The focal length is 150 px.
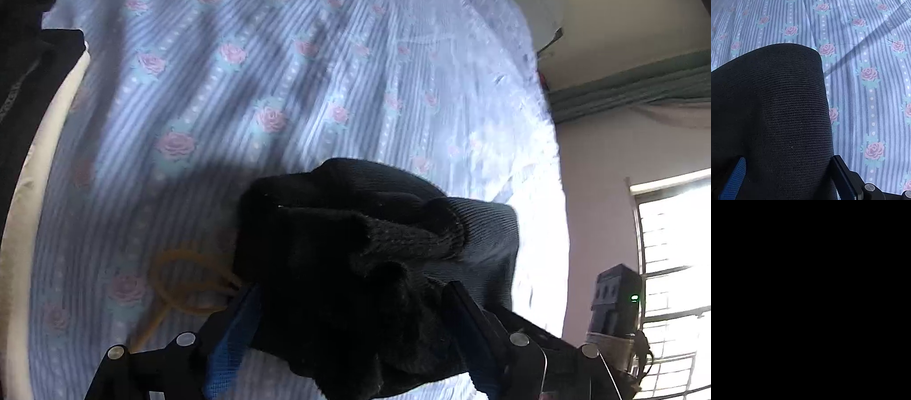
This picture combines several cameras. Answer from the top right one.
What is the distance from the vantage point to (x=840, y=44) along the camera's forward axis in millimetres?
184

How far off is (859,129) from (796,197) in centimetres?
9.6

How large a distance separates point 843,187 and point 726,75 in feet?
0.39

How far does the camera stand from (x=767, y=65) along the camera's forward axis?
105mm

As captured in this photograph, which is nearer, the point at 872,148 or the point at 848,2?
the point at 872,148

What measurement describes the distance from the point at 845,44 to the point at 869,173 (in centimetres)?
15.6

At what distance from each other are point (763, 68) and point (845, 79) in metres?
0.10

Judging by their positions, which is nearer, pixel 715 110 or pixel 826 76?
pixel 715 110

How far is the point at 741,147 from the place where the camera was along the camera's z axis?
4.03 inches

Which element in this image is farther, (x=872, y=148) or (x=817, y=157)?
(x=872, y=148)

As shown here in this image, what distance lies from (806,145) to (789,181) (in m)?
0.03

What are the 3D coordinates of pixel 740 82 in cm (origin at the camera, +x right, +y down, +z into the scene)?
(-5.3, -1.4, 10.4)

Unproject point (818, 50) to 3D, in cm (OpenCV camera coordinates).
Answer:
(1.1, -6.5, 18.8)

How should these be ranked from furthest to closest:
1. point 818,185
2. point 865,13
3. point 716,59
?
1. point 716,59
2. point 865,13
3. point 818,185

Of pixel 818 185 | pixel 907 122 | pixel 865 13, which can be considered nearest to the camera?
pixel 818 185

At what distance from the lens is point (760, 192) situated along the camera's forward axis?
9.3 cm

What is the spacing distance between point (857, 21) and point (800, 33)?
3.37 inches

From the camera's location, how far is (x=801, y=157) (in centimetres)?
9.4

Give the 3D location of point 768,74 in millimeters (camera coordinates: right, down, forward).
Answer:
(-30, -19, 103)

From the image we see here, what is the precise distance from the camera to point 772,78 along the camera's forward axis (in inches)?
4.02

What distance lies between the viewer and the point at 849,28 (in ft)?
0.62

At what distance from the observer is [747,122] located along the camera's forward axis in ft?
0.34

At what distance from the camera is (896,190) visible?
124mm
